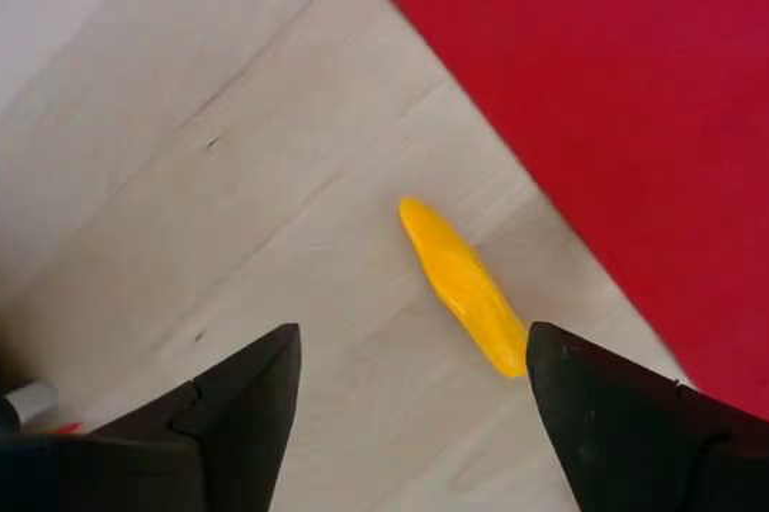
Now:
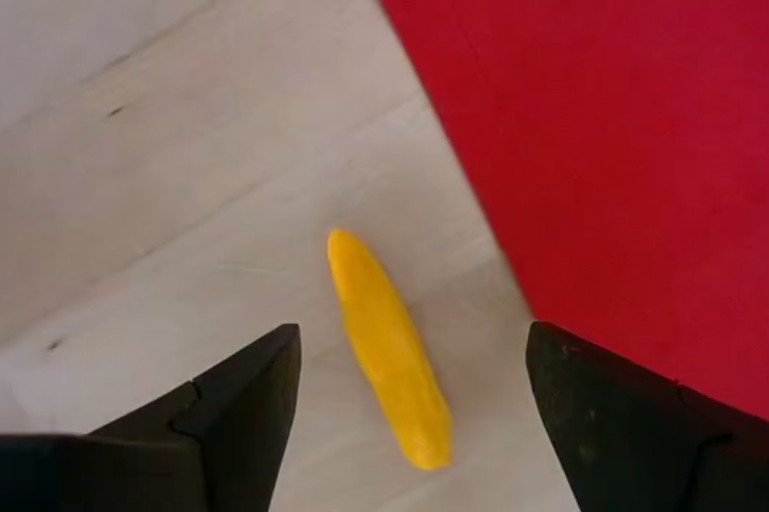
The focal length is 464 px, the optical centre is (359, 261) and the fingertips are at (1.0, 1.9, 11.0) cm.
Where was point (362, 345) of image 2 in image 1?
[443, 285]
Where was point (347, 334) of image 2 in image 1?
[429, 279]
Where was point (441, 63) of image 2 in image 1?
[459, 49]
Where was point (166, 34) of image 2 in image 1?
[243, 72]
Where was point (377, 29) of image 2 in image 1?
[402, 33]
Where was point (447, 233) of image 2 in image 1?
[493, 184]
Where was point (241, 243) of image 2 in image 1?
[330, 225]
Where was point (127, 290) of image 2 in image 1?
[246, 282]
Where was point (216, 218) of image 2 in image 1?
[306, 211]
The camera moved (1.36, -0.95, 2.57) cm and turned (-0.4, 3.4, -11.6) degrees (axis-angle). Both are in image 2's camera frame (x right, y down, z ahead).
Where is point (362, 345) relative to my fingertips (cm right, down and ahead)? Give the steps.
In image 1: (443, 285)
Lens distortion: small
With the camera's turn undone = (443, 285) rotated by (0.4, -3.4, 11.6) degrees = (409, 295)
Disparity in y = 295 - 345 = -50 px
Pixels from centre = 295 - 261 = 34 px
Depth = (focal length * move down - pixels from centre * move ahead) / disparity = (464 * (-0.95) - 34 * 2.57) / (-50) = (-440.8 - 87.38) / (-50) = -528.18 / (-50) = 10.6 cm
Right of the camera = (x - centre x) * depth / focal length = (362 - 359) * 10.6 / 464 = 0.1 cm
Down from the camera = (y - centre y) * depth / focal length = (345 - 261) * 10.6 / 464 = 1.9 cm
Offset = (right, down, depth) - fingertips = (0.1, 1.9, 10.6) - (1.0, 1.9, 11.0) = (-0.9, 0.0, -0.4) cm
Between the fingers? yes
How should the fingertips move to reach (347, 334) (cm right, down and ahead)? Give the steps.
In image 1: (429, 279)
Lens distortion: small
With the camera's turn undone = (429, 279) rotated by (0.4, -3.4, 11.6) degrees = (397, 287)
Disparity in x = 397 - 347 = 50 px
Pixels from centre = 397 - 359 = 38 px
Depth = (focal length * move right - pixels from centre * move ahead) / disparity = (464 * 1.36 - 38 * 2.57) / 50 = (631.04 - 97.66) / 50 = 533.38 / 50 = 10.7 cm
Right of the camera = (x - centre x) * depth / focal length = (347 - 359) * 10.7 / 464 = -0.3 cm
Down from the camera = (y - centre y) * depth / focal length = (334 - 261) * 10.7 / 464 = 1.7 cm
Offset = (right, down, depth) - fingertips = (-0.3, 1.7, 10.7) - (1.0, 1.9, 11.0) = (-1.3, -0.2, -0.3) cm
Between the fingers? yes
